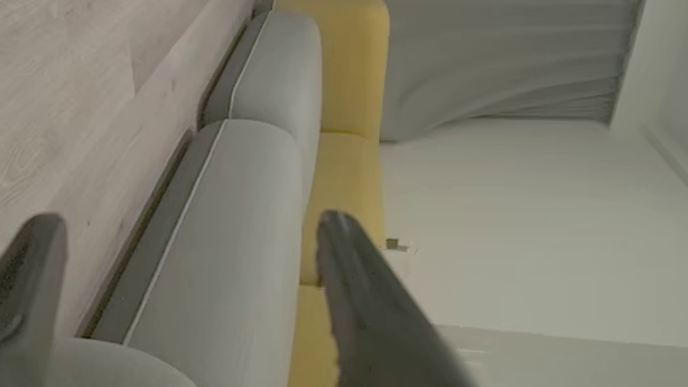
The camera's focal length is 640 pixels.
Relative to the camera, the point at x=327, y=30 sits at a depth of 121 inches.
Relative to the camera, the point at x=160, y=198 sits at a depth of 66 inches.
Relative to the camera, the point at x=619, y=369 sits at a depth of 109 inches.
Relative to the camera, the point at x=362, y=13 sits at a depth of 122 inches.
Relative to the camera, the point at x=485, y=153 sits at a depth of 155 inches.
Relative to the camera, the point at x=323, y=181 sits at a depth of 111 inches.
